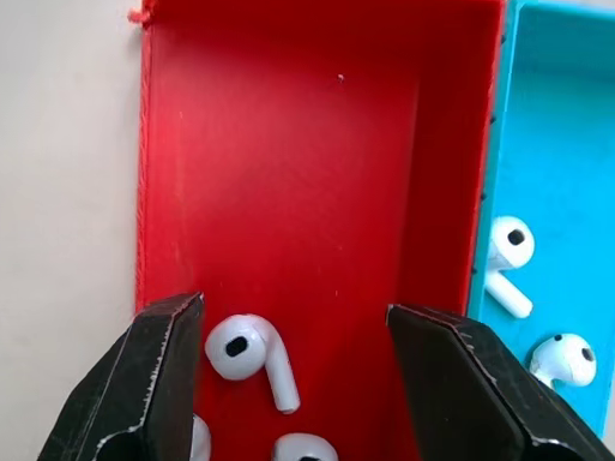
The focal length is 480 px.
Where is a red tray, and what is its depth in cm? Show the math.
Pixel: (315, 125)
Opposite edges: (137, 261), (471, 268)
Size in pixels = sqrt((471 - 137)**2 + (268 - 261)**2) = 334 px
Actual size ~ 7.9 cm
Distance = focal length * actual size / size in pixels = 480 * 7.9 / 334 = 11.4 cm
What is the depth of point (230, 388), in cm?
12.8
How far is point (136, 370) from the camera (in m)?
0.07
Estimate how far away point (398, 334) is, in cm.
11.0
